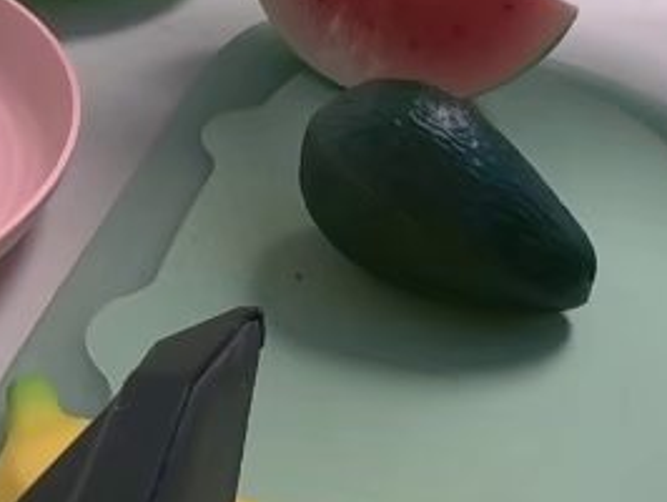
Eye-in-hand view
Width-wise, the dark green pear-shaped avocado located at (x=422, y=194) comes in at 5 centimetres.
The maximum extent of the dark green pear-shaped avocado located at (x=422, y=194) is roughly 8 centimetres.
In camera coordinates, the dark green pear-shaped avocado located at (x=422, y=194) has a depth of 27 centimetres.
